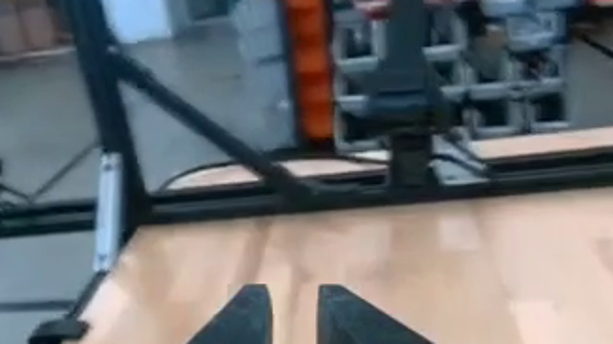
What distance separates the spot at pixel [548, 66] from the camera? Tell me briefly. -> Looks like 2.237 meters.
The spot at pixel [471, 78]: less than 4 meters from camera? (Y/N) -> Y.
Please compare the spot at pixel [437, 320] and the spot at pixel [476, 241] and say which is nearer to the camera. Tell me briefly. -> Should be the spot at pixel [437, 320].
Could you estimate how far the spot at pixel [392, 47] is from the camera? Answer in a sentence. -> It's about 0.710 meters away.
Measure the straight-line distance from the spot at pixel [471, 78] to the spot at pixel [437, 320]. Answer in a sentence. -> They're about 1.869 meters apart.
